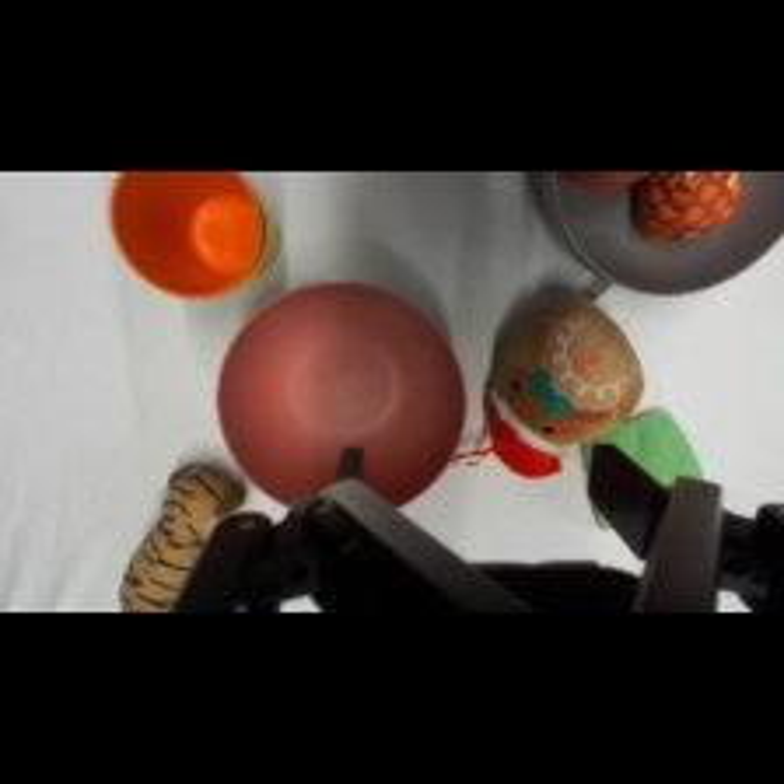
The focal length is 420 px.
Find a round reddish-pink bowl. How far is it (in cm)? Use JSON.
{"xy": [323, 372], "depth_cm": 34.5}
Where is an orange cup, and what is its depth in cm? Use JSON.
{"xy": [190, 236], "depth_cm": 30.4}
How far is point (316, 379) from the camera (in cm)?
34.7
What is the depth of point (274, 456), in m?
0.337
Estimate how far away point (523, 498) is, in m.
0.389
